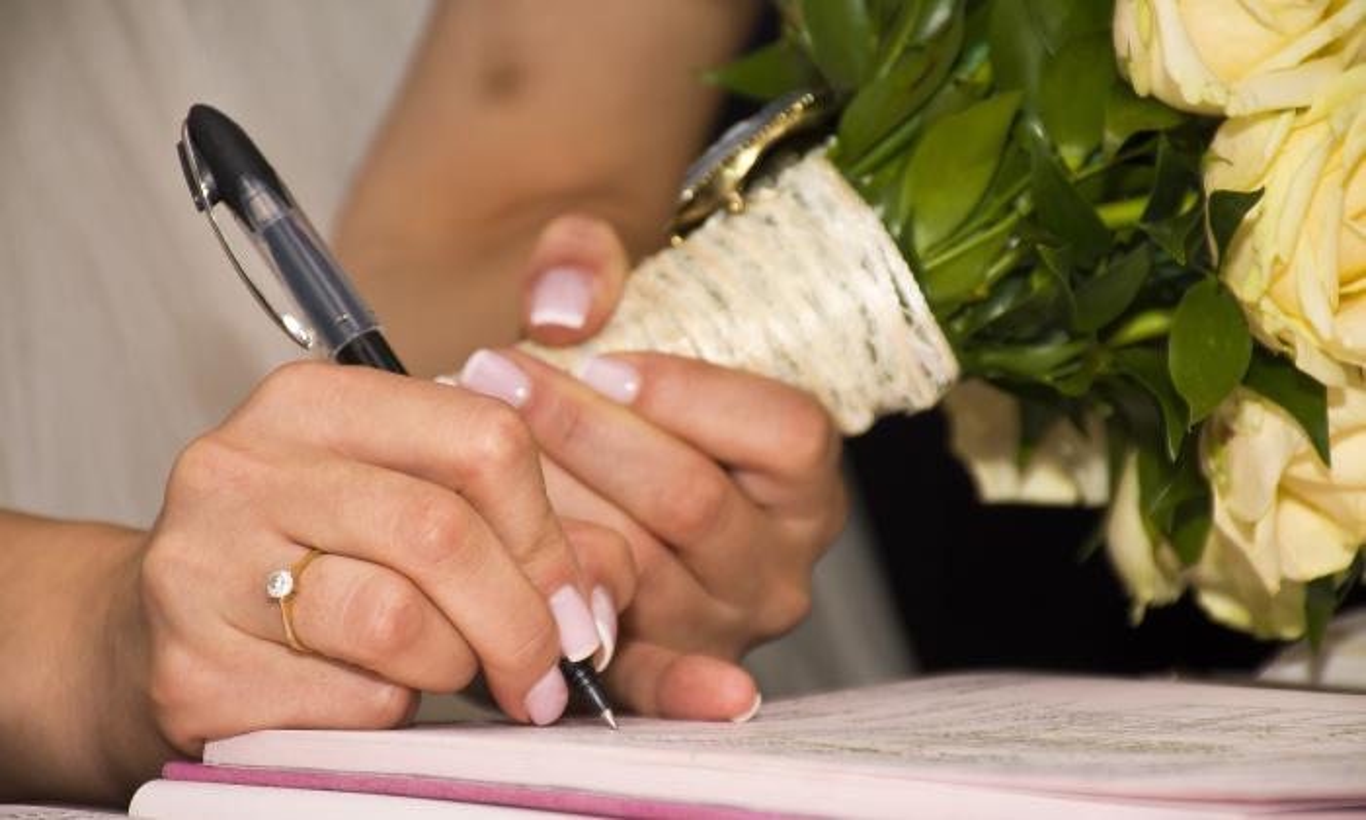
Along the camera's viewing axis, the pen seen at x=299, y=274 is 48.0cm out.
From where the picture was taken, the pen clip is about 48.1cm away.
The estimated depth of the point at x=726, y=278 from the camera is 51.3cm.
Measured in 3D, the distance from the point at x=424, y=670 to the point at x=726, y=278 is 11.6cm.
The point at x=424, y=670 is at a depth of 43.7cm.
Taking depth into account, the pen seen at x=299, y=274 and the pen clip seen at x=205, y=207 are 2.2cm apart.
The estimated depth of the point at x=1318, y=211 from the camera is 45.1cm.
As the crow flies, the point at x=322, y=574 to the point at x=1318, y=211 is 18.4cm.
